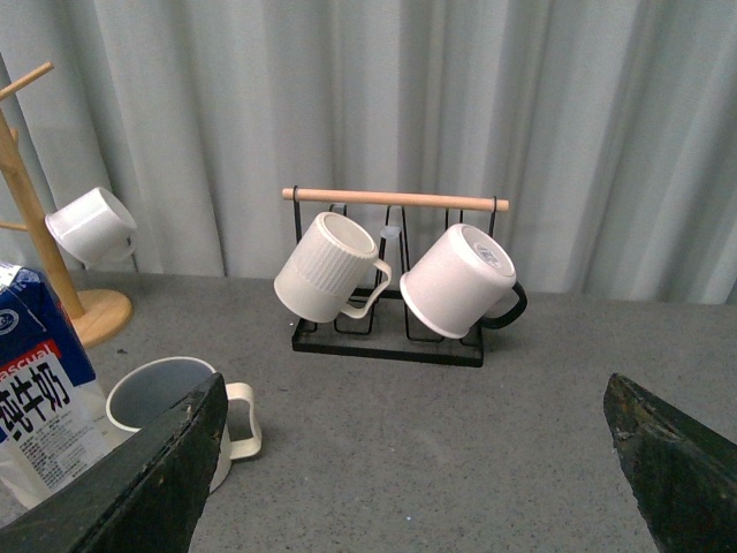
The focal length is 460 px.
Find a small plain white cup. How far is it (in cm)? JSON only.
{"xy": [464, 273], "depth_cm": 43.9}
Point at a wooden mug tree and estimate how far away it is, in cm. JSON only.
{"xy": [98, 313], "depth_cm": 60.2}
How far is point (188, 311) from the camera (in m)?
0.625
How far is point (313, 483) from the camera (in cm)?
39.7
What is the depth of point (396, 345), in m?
0.559
